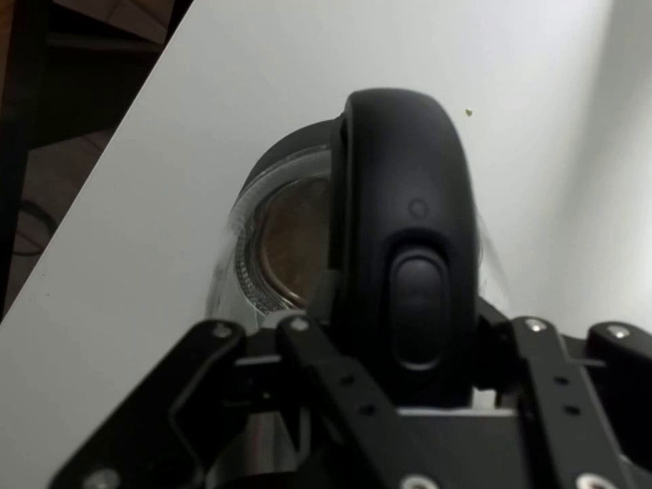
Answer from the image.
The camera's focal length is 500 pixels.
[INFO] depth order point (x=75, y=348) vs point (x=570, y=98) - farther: point (x=75, y=348)
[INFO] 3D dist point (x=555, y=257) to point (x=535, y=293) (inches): 1.2
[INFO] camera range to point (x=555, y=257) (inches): 15.0
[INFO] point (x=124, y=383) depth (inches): 17.0
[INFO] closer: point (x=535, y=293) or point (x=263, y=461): point (x=263, y=461)
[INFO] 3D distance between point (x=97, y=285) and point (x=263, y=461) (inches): 13.3
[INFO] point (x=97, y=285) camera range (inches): 15.8
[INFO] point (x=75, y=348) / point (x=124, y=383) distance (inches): 2.1
